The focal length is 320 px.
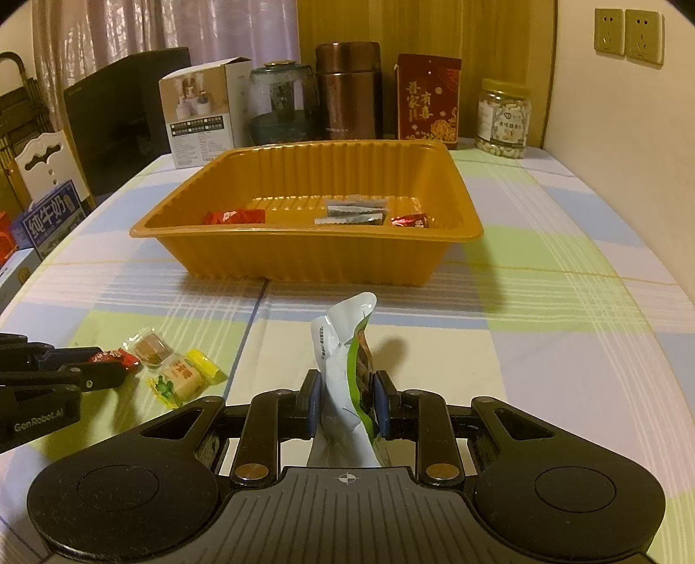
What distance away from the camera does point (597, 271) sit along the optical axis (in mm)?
258

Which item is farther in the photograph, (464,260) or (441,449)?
(464,260)

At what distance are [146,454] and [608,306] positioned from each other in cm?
32.6

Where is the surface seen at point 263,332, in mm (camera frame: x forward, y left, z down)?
(225, 59, 24)

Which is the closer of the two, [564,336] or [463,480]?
[463,480]

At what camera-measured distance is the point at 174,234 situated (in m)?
0.214

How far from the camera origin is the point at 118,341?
21.9 centimetres

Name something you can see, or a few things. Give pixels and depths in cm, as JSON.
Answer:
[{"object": "crumpled white-and-green snack pouch", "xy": [347, 369], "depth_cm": 12.2}]

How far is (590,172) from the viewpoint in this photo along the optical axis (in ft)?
1.354

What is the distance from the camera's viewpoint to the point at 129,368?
19.5 cm

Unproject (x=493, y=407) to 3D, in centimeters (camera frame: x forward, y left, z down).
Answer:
(8.0, -4.0, 3.0)

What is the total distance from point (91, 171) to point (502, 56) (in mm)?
1104

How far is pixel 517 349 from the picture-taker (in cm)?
20.0

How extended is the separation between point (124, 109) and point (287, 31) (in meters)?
0.826

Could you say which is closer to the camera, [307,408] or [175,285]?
[307,408]

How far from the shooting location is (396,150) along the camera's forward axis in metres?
0.337

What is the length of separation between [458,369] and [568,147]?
560mm

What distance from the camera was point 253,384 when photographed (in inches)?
7.59
